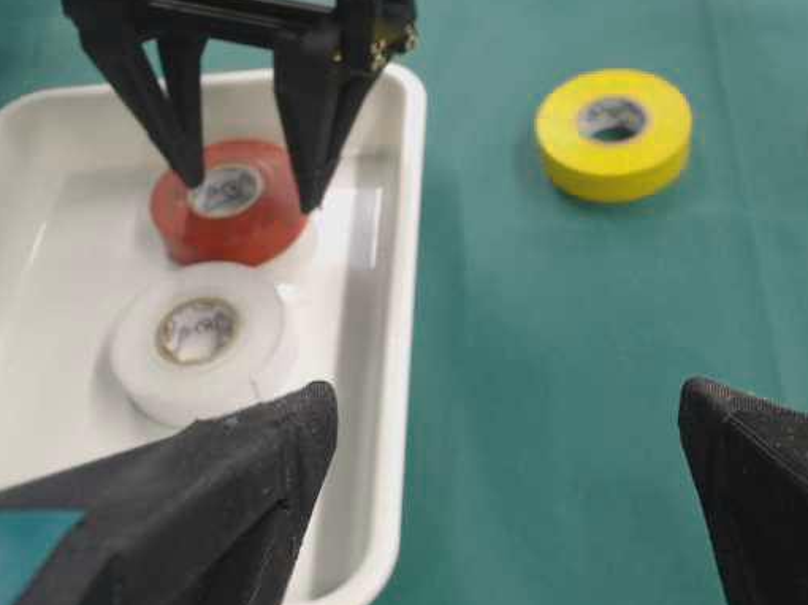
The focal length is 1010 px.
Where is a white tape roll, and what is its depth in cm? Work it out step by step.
Pixel: (205, 347)
Edges: (114, 372), (287, 312)
Size in the image = sqrt((287 - 114)^2 + (372 - 312)^2) = 183 px
True size ≈ 7.9 cm
Distance from the camera = focal length * true size / size in the image = 1010 * 7.9 / 183 = 43.6 cm
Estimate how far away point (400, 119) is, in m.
0.50
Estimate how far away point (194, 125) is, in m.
0.42
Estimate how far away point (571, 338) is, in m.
0.45
